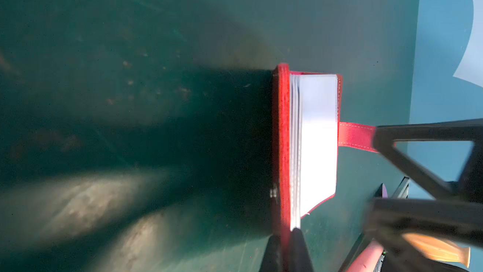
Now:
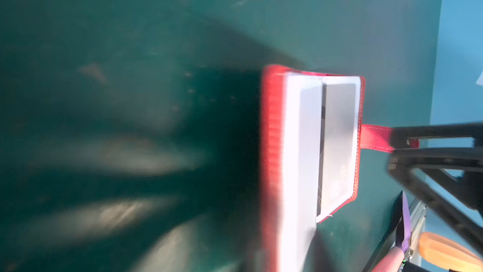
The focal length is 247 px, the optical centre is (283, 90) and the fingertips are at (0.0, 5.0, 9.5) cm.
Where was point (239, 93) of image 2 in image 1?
[193, 86]
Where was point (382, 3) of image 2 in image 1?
out of view
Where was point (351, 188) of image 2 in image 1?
[331, 188]
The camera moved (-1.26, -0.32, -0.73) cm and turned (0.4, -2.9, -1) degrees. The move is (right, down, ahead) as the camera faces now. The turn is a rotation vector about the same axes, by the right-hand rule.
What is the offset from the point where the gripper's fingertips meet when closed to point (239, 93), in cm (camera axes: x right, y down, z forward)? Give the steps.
In image 1: (193, 86)
Lens distortion: small
Without the rotation = (193, 86) rotated by (-0.4, 2.9, 1) degrees = (207, 86)
Parallax in x = 207 - 239 = -32 px
Pixels from centre = 207 - 283 = -76 px
Depth = (focal length * move right - pixels from centre * move ahead) / parallax = (247 * (-1.26) - (-76) * (-0.73)) / (-32) = (-311.22 - 55.48) / (-32) = -366.7 / (-32) = 11.5 cm
Right of the camera = (x - centre x) * depth / focal length = (239 - 283) * 11.5 / 247 = -2.0 cm
Down from the camera = (y - centre y) * depth / focal length = (93 - 90) * 11.5 / 247 = 0.1 cm
From the fingertips = (right, down, depth) - fingertips = (-2.0, 0.1, 11.5) - (0.0, 5.0, 9.5) = (-2.0, -4.9, 2.0) cm
Between the fingers? no
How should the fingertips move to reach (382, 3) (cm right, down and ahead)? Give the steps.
In image 1: out of view, so can't triangulate
Estimated depth ≈ 24.6 cm
Right of the camera ≈ 9.9 cm
Down from the camera ≈ -8.1 cm
From the fingertips = (right, down, depth) - fingertips = (9.9, -8.1, 24.6) - (0.0, 5.0, 9.5) = (9.9, -13.1, 15.1) cm
Between the fingers? no
